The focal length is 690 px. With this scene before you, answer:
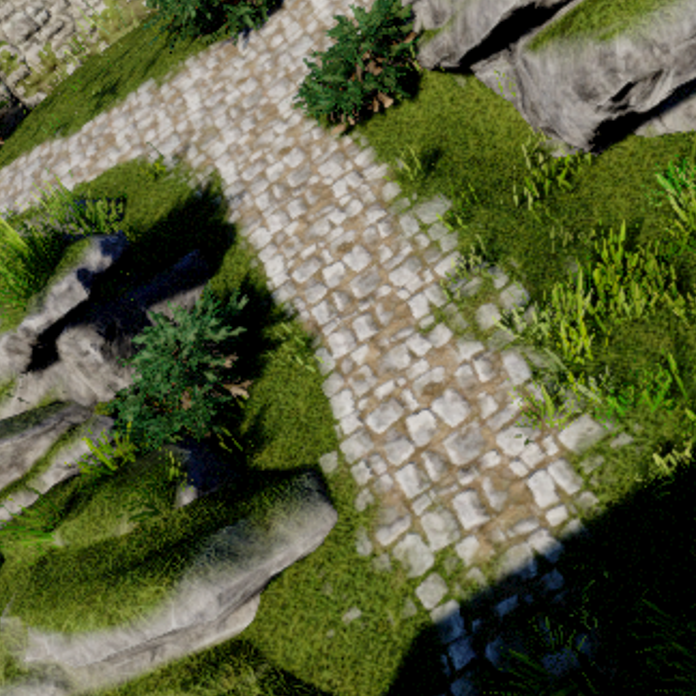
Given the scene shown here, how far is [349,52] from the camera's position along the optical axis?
10.1 meters

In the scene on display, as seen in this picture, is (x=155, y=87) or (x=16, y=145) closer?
(x=155, y=87)

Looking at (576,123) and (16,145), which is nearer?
(576,123)

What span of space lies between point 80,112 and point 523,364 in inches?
503

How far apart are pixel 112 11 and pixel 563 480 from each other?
1713 centimetres

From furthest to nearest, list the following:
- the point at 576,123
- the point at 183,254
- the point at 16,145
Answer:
1. the point at 16,145
2. the point at 183,254
3. the point at 576,123

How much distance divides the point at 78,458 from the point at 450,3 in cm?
688

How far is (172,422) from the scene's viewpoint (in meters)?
7.88

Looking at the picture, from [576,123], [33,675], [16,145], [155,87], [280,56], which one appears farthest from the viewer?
[16,145]

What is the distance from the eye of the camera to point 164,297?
964cm

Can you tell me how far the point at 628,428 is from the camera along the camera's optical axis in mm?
5531

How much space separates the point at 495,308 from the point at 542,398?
1309mm

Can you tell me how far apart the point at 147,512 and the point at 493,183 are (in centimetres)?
540

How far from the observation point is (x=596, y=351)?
6171 mm

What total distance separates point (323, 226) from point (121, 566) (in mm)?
4982

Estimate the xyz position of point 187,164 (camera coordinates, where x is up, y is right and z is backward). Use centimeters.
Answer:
(282, -244, -1233)

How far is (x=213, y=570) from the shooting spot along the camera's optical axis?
5.96m

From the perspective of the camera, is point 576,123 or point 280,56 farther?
point 280,56

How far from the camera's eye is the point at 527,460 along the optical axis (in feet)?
19.1

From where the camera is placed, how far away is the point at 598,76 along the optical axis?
6.99m

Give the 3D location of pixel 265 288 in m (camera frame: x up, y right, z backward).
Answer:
(0.67, -0.97, -9.29)

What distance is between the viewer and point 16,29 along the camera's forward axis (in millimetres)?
18712

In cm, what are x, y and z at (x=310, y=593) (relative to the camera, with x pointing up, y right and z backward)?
(-226, -33, -614)
